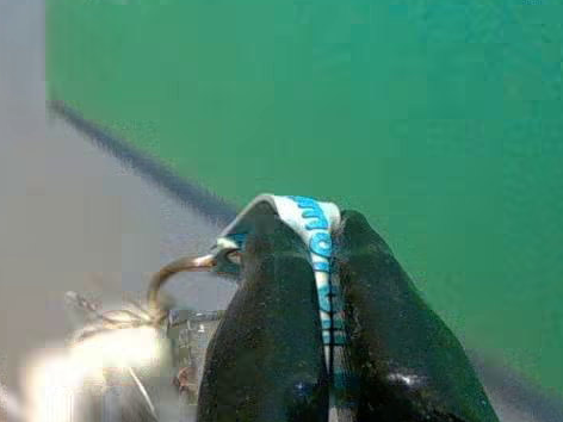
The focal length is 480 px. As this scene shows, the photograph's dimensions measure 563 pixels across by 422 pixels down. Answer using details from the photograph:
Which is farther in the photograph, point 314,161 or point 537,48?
point 314,161

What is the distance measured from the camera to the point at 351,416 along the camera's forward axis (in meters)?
0.067

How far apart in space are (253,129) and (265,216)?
0.592 feet

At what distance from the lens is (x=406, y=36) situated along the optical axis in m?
0.208

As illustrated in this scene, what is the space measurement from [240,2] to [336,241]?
0.628 ft

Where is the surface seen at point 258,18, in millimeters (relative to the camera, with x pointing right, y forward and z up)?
(-12, 239, 96)

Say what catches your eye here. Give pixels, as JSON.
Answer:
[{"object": "pale fluffy charm", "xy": [90, 376]}]

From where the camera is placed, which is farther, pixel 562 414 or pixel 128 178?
pixel 128 178

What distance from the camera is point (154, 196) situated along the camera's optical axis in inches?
13.36

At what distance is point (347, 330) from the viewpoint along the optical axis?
0.068 metres

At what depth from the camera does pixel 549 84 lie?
190 mm

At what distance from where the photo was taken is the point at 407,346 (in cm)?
6.1

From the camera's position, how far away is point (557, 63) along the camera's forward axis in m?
0.186

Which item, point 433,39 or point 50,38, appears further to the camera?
point 50,38

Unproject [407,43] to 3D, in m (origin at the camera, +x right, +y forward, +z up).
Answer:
(0.054, 0.209, 0.073)

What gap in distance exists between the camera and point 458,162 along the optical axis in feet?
0.721

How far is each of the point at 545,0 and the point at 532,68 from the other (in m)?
0.025

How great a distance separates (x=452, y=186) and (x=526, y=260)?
1.87 inches
